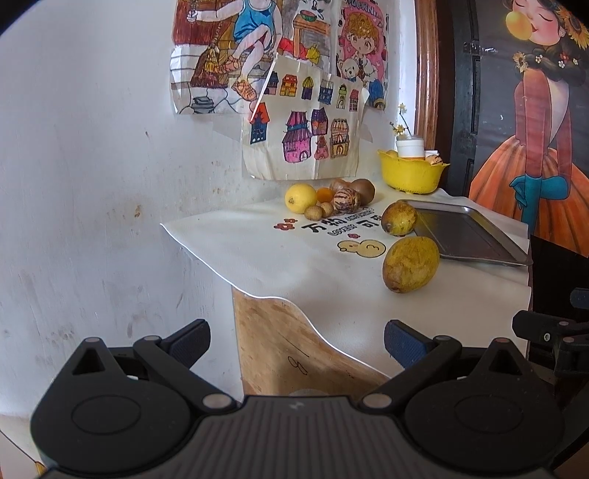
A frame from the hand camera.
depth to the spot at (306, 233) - 404mm
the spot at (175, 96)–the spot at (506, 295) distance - 542mm
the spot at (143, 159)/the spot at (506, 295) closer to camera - the spot at (506, 295)
